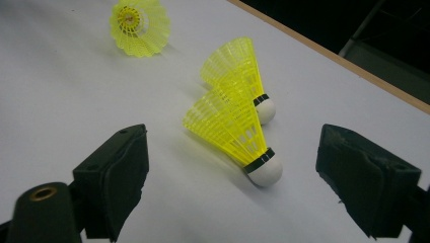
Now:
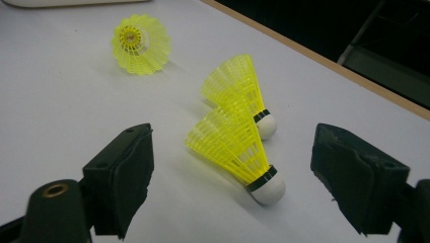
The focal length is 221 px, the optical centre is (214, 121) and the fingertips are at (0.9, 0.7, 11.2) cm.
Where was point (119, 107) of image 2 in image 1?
[116, 88]
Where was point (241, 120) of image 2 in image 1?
[241, 101]
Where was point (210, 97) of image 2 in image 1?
[209, 80]
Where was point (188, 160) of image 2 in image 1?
[185, 142]
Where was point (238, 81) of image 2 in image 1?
[238, 64]
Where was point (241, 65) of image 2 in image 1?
[242, 47]
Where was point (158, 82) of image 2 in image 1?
[157, 65]
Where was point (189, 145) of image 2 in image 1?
[186, 125]
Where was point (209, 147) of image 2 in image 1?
[207, 127]
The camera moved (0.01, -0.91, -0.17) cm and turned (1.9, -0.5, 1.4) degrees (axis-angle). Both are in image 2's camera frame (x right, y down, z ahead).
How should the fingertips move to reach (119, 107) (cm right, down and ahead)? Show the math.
Same point in image 1: (116, 88)
Lens distortion: small
Corrected for the turn = (116, 88) rotated by (-1.9, 0.5, -1.4) degrees = (118, 98)
Parallax in y = 98 − 107 = -9 px, too small to triangulate
Depth by eye ≈ 21.3 cm
Right of the camera = (x − centre x) × depth / focal length = (119 − 214) × 21.3 / 221 = -9.2 cm
Down from the camera = (y − centre y) × depth / focal length = (107 − 121) × 21.3 / 221 = -1.3 cm
Offset = (right, down, depth) − fingertips = (-9.2, -1.3, 21.3) − (0.9, 0.7, 11.2) = (-10.1, -2.0, 10.1) cm
Between the fingers? no
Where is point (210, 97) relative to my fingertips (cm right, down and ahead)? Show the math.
Same point in image 1: (209, 80)
Lens distortion: small
Corrected for the turn = (209, 80) rotated by (-1.9, 0.5, -1.4) degrees = (210, 88)
Parallax in y = 88 − 97 = -9 px, too small to triangulate
Depth by eye ≈ 23.4 cm
Right of the camera = (x − centre x) × depth / focal length = (210 − 214) × 23.4 / 221 = -0.4 cm
Down from the camera = (y − centre y) × depth / focal length = (97 − 121) × 23.4 / 221 = -2.5 cm
Offset = (right, down, depth) − fingertips = (-0.4, -2.5, 23.4) − (0.9, 0.7, 11.2) = (-1.3, -3.2, 12.2) cm
Between the fingers? no
